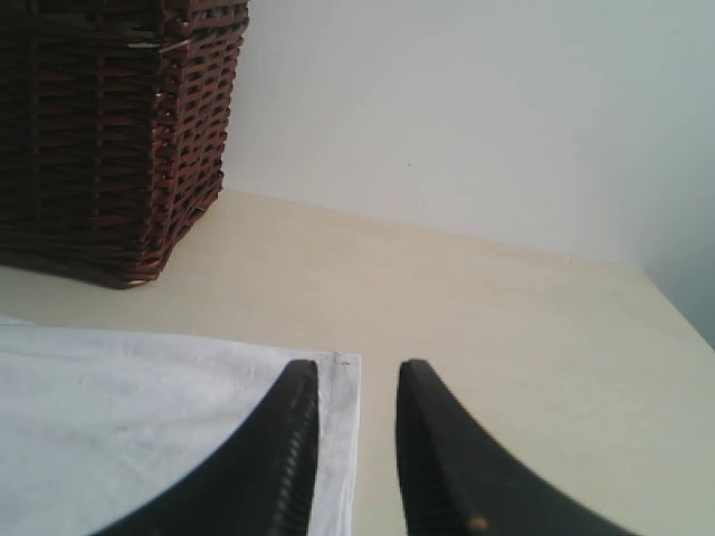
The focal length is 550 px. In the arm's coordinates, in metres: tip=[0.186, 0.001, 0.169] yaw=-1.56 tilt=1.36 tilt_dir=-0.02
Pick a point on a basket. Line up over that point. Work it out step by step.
Basket: pixel (102, 134)
Where the gripper would land: below the picture
Gap right in the picture ≈ -0.167 m
Gap up in the picture ≈ 0.298 m
Picture right, in the arm's axes = (cos(yaw), sin(yaw)) = (cos(-1.56), sin(-1.56)) = (0.011, -1.000)
Picture up, in the arm's axes = (-sin(yaw), cos(yaw)) = (1.000, 0.011)
Move = gap right × picture right + gap up × picture up = -0.167 × (0.011, -1.000) + 0.298 × (1.000, 0.011) = (0.296, 0.170) m
Goal = tip + move = (0.186, 0.001) + (0.296, 0.170) = (0.482, 0.171) m
Length of the move = √(0.296² + 0.170²) = 0.341 m
Lined up already (within 0.02 m)? 0.341 ≥ 0.02, so no
